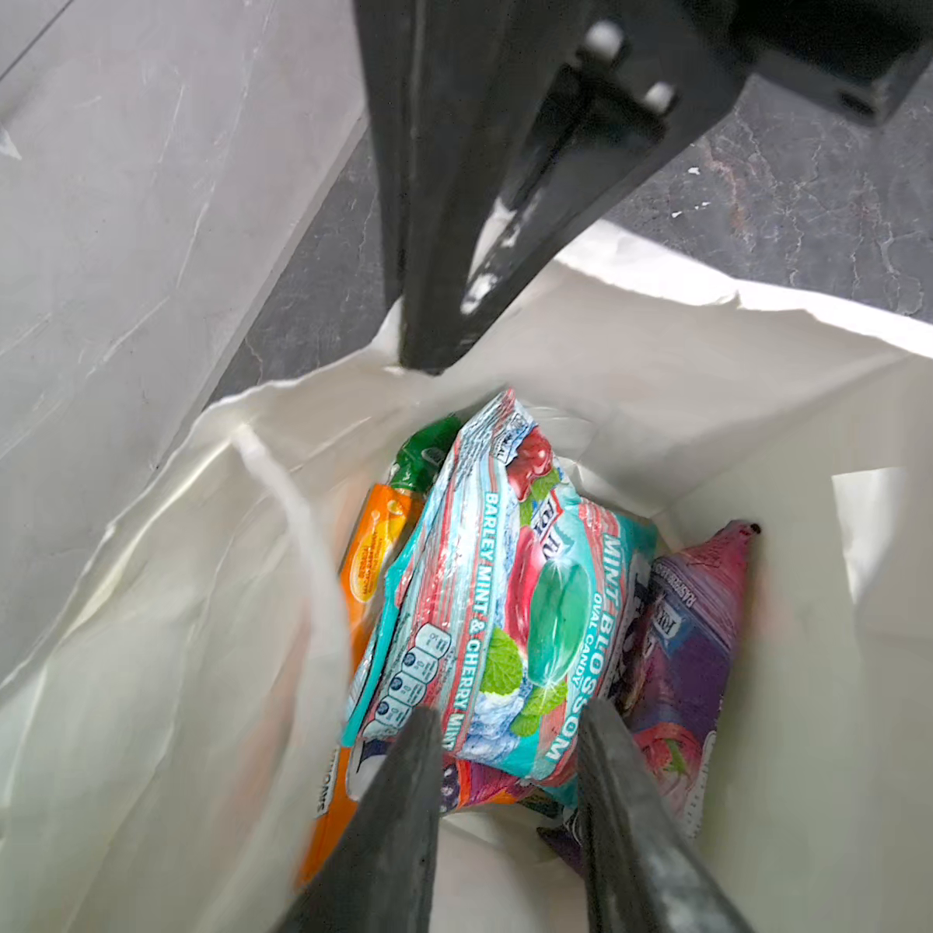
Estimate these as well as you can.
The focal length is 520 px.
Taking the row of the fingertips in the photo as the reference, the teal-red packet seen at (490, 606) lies above it.
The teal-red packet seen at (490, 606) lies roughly 10.4cm from the fingertips.
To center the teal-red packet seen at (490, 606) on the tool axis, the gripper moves 0.7cm to the left and 5.3cm down.
